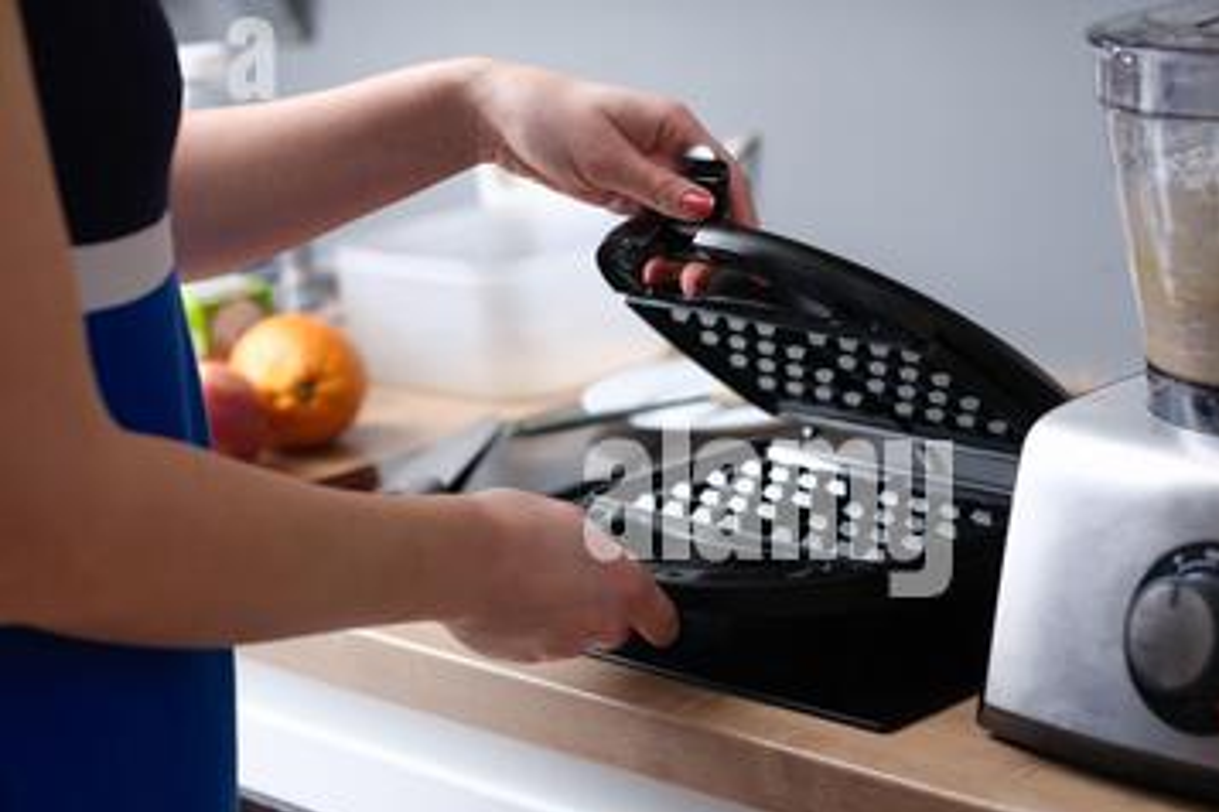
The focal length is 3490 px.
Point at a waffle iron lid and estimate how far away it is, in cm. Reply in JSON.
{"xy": [828, 339], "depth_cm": 163.0}
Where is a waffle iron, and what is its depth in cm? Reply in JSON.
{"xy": [807, 482], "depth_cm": 169.8}
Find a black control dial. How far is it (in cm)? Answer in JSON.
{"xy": [1207, 639], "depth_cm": 140.5}
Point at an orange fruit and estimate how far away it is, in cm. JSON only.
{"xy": [302, 380], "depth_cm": 199.1}
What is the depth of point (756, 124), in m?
2.145
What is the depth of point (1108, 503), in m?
1.444
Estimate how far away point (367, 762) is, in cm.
177.1
